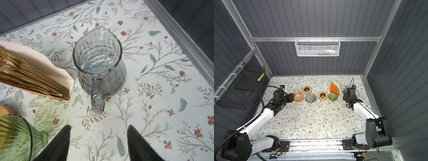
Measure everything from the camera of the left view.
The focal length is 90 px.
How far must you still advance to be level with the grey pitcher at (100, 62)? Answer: 169 mm
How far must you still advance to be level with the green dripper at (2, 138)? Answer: 36 mm
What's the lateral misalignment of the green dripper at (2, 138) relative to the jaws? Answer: 165 mm left
